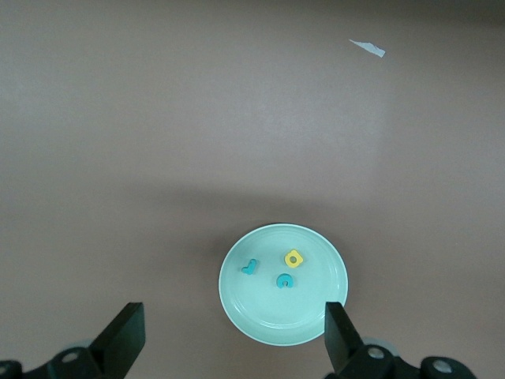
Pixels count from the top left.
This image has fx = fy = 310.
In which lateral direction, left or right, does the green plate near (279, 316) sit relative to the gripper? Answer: Right.
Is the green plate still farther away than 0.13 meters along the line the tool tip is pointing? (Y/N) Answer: Y.
